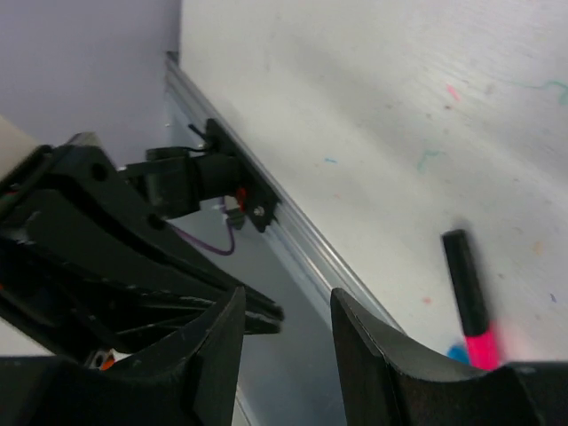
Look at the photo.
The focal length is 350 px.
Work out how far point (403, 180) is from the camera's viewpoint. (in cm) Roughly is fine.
Approx. 29 cm
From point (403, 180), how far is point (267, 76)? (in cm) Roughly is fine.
Approx. 22 cm
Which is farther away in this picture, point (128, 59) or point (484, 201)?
Point (128, 59)
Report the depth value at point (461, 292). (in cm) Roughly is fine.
Approx. 25 cm
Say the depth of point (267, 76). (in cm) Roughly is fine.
Approx. 41 cm
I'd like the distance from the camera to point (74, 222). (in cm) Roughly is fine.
Approx. 13 cm
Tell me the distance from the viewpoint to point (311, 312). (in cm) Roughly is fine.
Approx. 44 cm
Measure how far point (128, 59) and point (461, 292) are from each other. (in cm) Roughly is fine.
Approx. 63 cm
